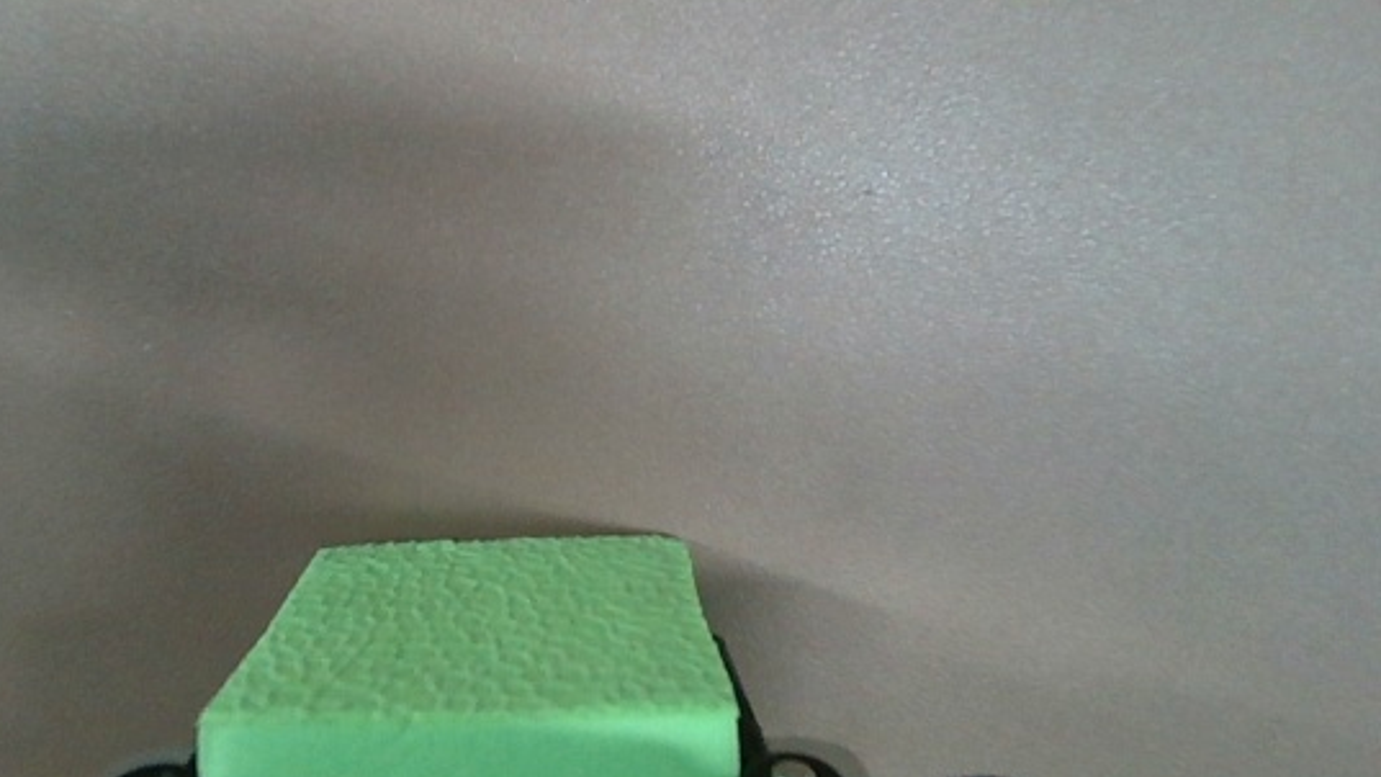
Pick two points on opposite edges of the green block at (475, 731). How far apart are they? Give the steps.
Actual size ≈ 5.8 cm
Endpoints: (199, 731), (736, 731)
Size in the image = 736 - 199 = 537 px
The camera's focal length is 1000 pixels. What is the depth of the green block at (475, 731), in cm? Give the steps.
Depth = focal length × actual size / size in the image = 1000 × 5.8 / 537 = 10.8 cm
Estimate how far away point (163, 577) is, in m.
0.167
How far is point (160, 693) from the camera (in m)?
0.171
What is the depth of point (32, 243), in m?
0.159
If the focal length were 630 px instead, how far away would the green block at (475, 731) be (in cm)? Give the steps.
Depth = focal length × actual size / size in the image = 630 × 5.8 / 537 = 6.8 cm
